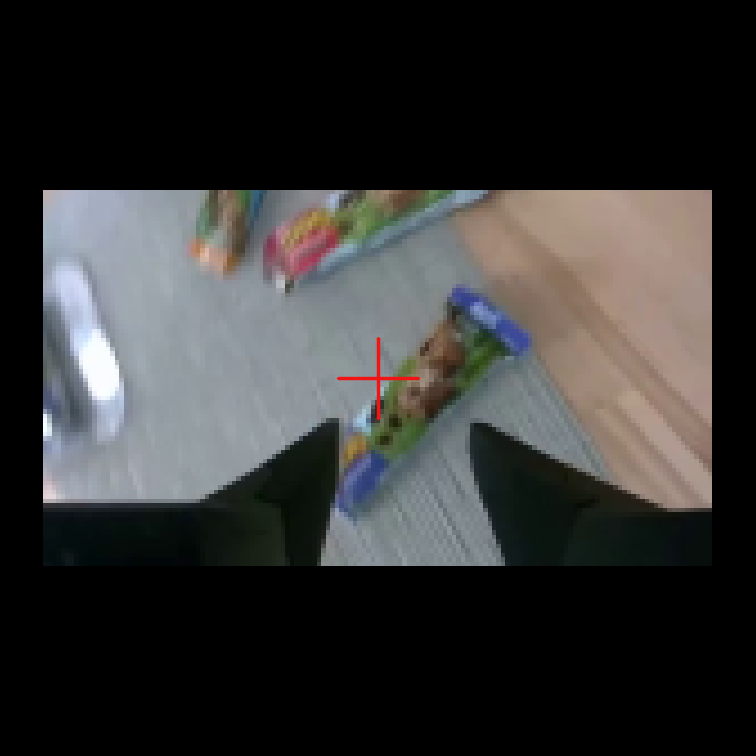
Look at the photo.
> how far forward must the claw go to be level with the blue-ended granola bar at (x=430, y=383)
2.3 in
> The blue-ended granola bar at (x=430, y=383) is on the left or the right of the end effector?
right
